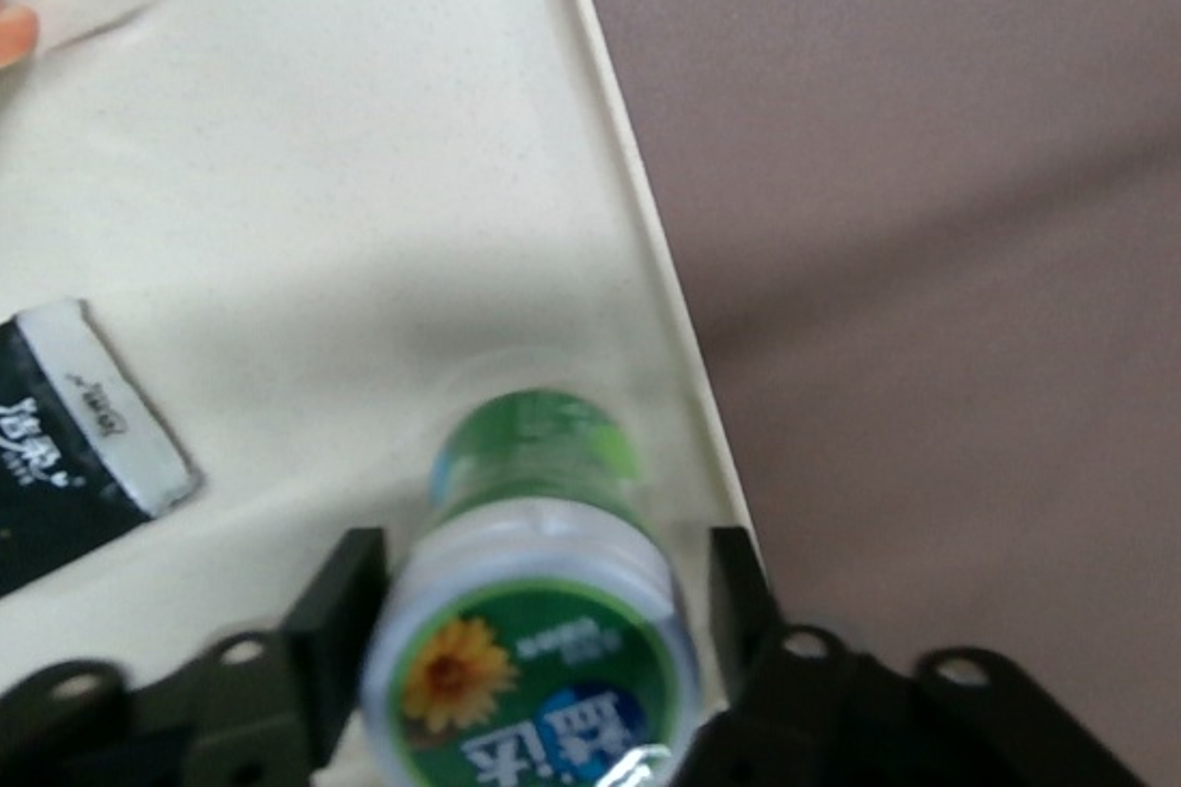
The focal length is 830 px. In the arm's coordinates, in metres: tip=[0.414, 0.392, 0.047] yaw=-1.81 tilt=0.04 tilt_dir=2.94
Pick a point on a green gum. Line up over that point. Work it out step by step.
Green gum: pixel (530, 616)
Spot straight below the gripper: (553, 556)
Error right in the image ~ -0.001 m
Error up in the image ~ 0.005 m, after correcting for the viewing angle (in raw pixels, the point is below the landing spot)
Image right, in the arm's axes = (cos(yaw), sin(yaw)) = (cos(-1.81), sin(-1.81)) = (-0.237, -0.972)
Image up, in the arm's axes = (-sin(yaw), cos(yaw)) = (0.972, -0.237)
Move = error right * image right + error up * image up = -0.001 * (-0.237, -0.972) + 0.005 * (0.972, -0.237) = (0.005, 0.000) m
Goal = tip + move = (0.414, 0.392) + (0.005, 0.000) = (0.419, 0.392) m
Distance to move = sqrt(0.005**2 + 0.000**2) = 0.005 m
Lined up to begin with (within 0.02 m)? 0.005 < 0.02, so yes
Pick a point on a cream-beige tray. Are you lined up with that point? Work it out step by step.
Cream-beige tray: pixel (338, 142)
Spot straight below the gripper: (553, 556)
Error right in the image ~ -0.050 m
Error up in the image ~ 0.077 m
Image right, in the arm's axes = (cos(yaw), sin(yaw)) = (cos(-1.81), sin(-1.81)) = (-0.237, -0.972)
Image up, in the arm's axes = (-sin(yaw), cos(yaw)) = (0.972, -0.237)
Move = error right * image right + error up * image up = -0.050 * (-0.237, -0.972) + 0.077 * (0.972, -0.237) = (0.087, 0.030) m
Goal = tip + move = (0.414, 0.392) + (0.087, 0.030) = (0.501, 0.422) m
Distance to move = sqrt(0.087**2 + 0.030**2) = 0.092 m
Lined up (within 0.02 m)? 0.092 >= 0.02, so no
